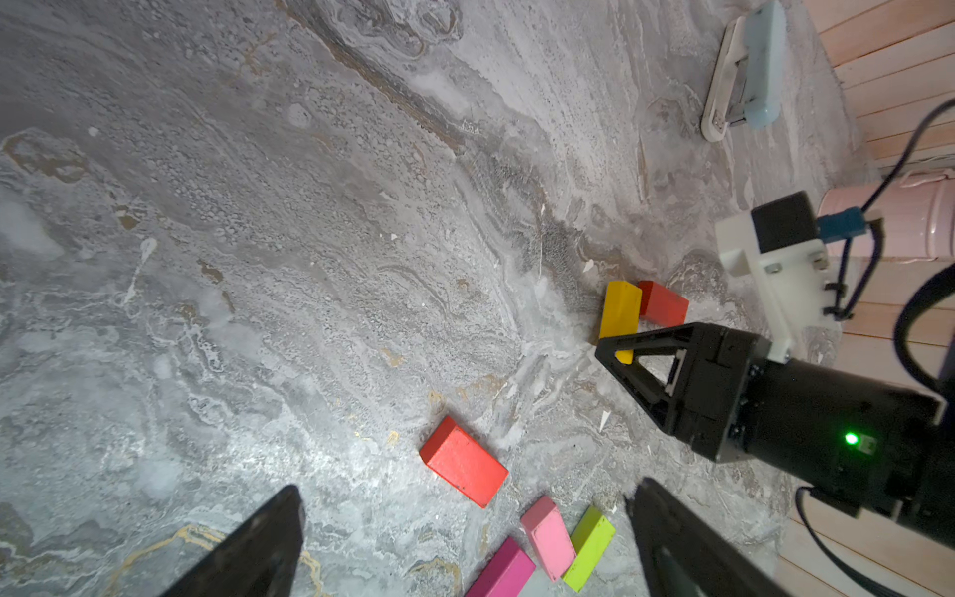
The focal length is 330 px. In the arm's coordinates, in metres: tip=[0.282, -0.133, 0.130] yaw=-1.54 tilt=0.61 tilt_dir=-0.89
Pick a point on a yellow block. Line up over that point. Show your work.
Yellow block: pixel (621, 303)
Going straight down, the gripper lands at: (372, 376)
Error right in the picture ≈ 0.195 m
Error up in the picture ≈ 0.030 m
Picture right, in the arm's axes = (cos(yaw), sin(yaw)) = (cos(-1.54), sin(-1.54)) = (0.031, -1.000)
Picture up, in the arm's axes = (-sin(yaw), cos(yaw)) = (1.000, 0.031)
Move = error right × picture right + error up × picture up = 0.195 × (0.031, -1.000) + 0.030 × (1.000, 0.031) = (0.036, -0.194) m
Target = tip + move = (0.282, -0.133) + (0.036, -0.194) = (0.318, -0.327) m
Distance to move = √(0.036² + (-0.194)²) = 0.197 m
Lined up before the move (within 0.02 m)? 0.197 ≥ 0.02, so no
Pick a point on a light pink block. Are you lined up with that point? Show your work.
Light pink block: pixel (542, 521)
Going straight down, the gripper lands at: (372, 376)
Error right in the picture ≈ 0.120 m
Error up in the picture ≈ -0.122 m
Picture right, in the arm's axes = (cos(yaw), sin(yaw)) = (cos(-1.54), sin(-1.54)) = (0.031, -1.000)
Picture up, in the arm's axes = (-sin(yaw), cos(yaw)) = (1.000, 0.031)
Move = error right × picture right + error up × picture up = 0.120 × (0.031, -1.000) + (-0.122) × (1.000, 0.031) = (-0.118, -0.124) m
Target = tip + move = (0.282, -0.133) + (-0.118, -0.124) = (0.164, -0.257) m
Distance to move = √((-0.118)² + (-0.124)²) = 0.171 m
Lined up (within 0.02 m)? 0.171 ≥ 0.02, so no
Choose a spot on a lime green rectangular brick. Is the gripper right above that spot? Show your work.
Lime green rectangular brick: pixel (595, 531)
Going straight down, the gripper lands at: (372, 376)
Error right in the picture ≈ 0.179 m
Error up in the picture ≈ -0.154 m
Picture right, in the arm's axes = (cos(yaw), sin(yaw)) = (cos(-1.54), sin(-1.54)) = (0.031, -1.000)
Picture up, in the arm's axes = (-sin(yaw), cos(yaw)) = (1.000, 0.031)
Move = error right × picture right + error up × picture up = 0.179 × (0.031, -1.000) + (-0.154) × (1.000, 0.031) = (-0.148, -0.184) m
Target = tip + move = (0.282, -0.133) + (-0.148, -0.184) = (0.134, -0.317) m
Distance to move = √((-0.148)² + (-0.184)²) = 0.236 m
Lined up (within 0.02 m)? 0.236 ≥ 0.02, so no
